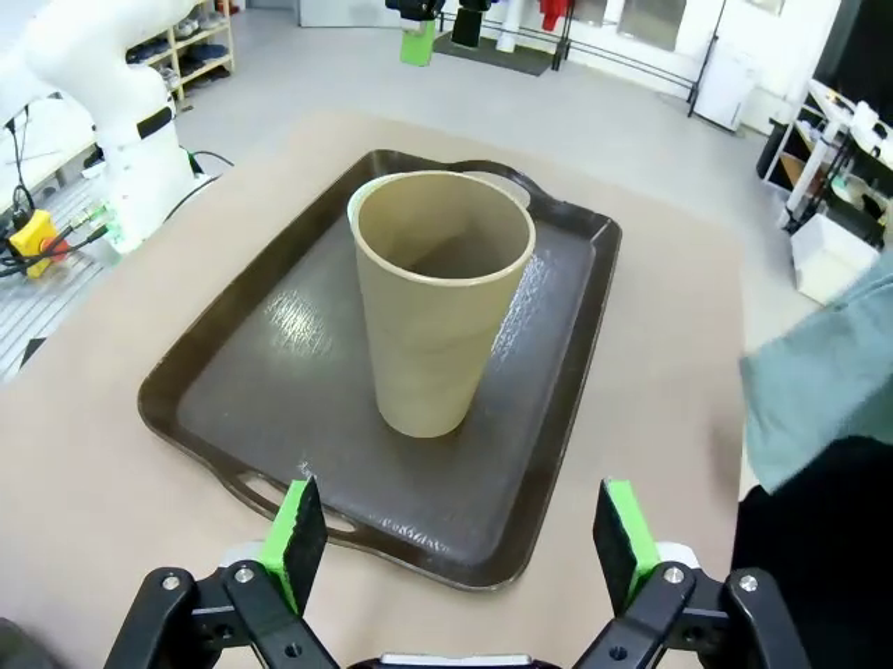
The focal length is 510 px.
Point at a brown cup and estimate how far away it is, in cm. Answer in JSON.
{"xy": [438, 300], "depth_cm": 21.7}
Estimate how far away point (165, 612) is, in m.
0.07
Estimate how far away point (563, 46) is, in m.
3.15
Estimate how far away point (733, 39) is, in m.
2.69
